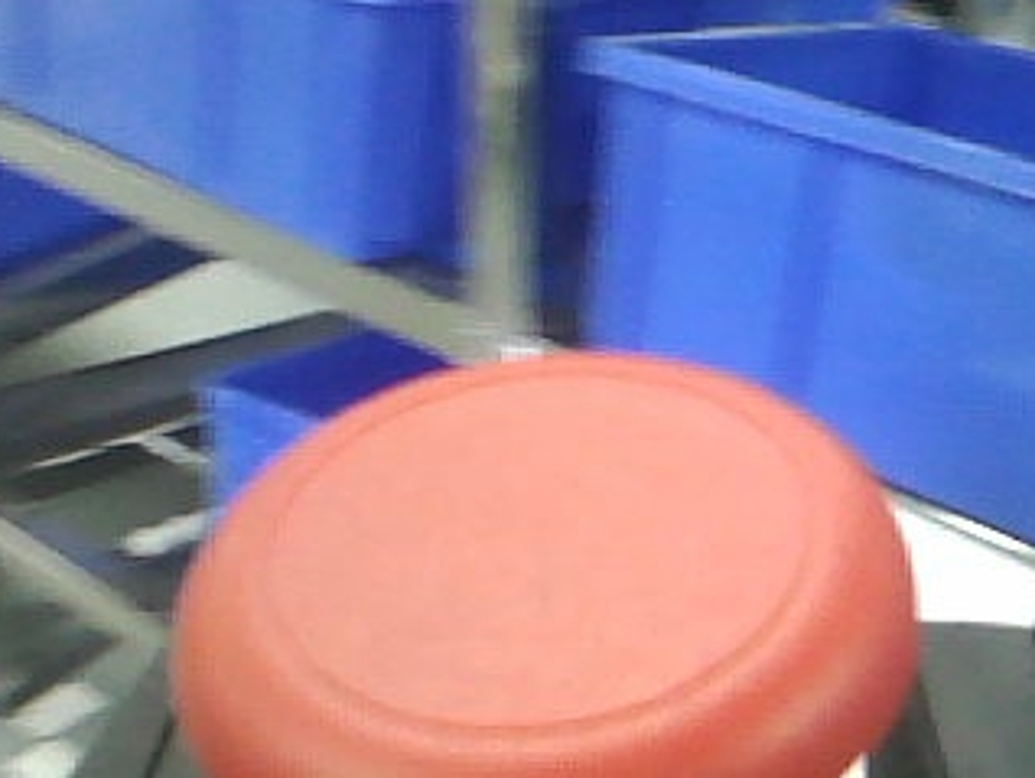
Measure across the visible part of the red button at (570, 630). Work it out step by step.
Physical size ~ 3.7 cm
Edges: (177, 687), (908, 583)
Apparent size = sqrt((908 - 177)**2 + (687 - 583)**2) = 738 px
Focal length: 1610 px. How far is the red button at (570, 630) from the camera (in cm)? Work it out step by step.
Depth = focal length * physical size / apparent size = 1610 * 3.7 / 738 = 8.1 cm
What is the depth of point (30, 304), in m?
1.484
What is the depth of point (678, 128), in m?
0.792
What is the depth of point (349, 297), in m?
0.962
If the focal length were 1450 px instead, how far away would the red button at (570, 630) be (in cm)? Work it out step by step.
Depth = focal length * physical size / apparent size = 1450 * 3.7 / 738 = 7.3 cm
